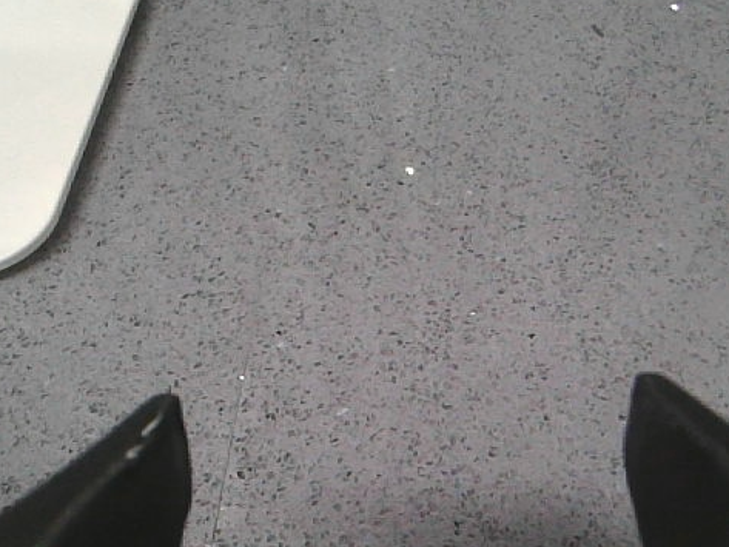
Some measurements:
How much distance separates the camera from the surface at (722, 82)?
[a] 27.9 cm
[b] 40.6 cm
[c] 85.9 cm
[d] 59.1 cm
[b]

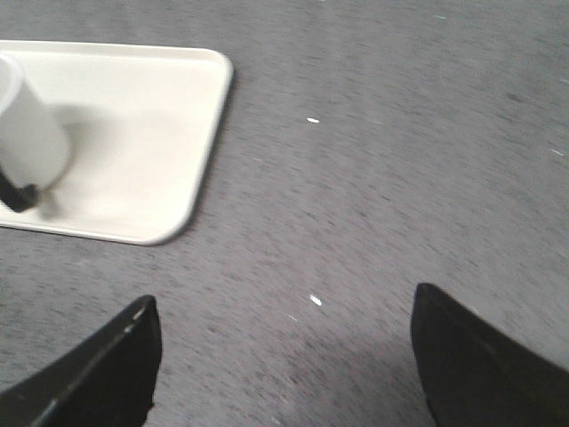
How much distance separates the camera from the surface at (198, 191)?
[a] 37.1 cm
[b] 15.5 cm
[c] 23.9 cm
[a]

